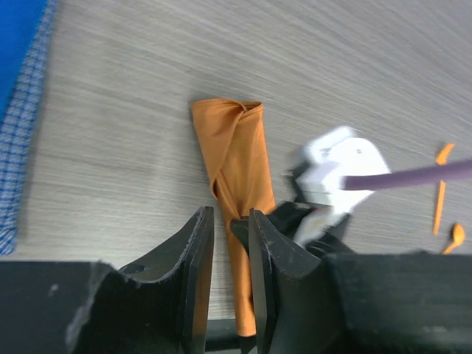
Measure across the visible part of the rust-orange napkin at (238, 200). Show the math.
Real size ≈ 27.6 cm
Edge pixels: (226, 98), (255, 332)
Size in pixels = √((255 − 226)² + (332 − 98)²) = 236 px
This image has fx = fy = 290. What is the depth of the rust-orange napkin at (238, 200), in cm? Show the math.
Distance from the camera = focal length × real size ÷ size in pixels = 290 × 27.6 ÷ 236 = 33.9 cm
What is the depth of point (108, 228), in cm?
28.3
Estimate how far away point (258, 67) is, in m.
0.33
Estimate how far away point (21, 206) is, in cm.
24.7
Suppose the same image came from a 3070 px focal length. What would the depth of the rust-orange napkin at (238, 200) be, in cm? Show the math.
Distance from the camera = focal length × real size ÷ size in pixels = 3070 × 27.6 ÷ 236 = 359.0 cm
